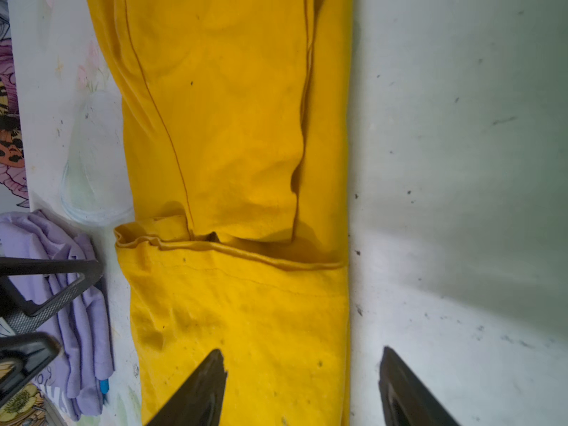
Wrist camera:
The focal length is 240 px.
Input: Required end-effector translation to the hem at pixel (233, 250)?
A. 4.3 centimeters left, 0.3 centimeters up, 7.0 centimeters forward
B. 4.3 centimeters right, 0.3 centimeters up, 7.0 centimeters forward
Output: A.
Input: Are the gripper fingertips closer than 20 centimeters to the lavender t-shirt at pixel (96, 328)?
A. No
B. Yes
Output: A.
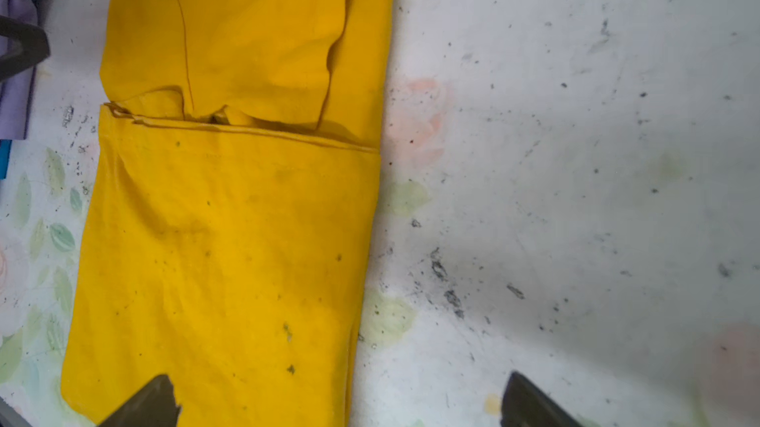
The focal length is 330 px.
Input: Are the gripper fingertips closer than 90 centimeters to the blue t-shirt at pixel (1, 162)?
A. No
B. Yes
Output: B.
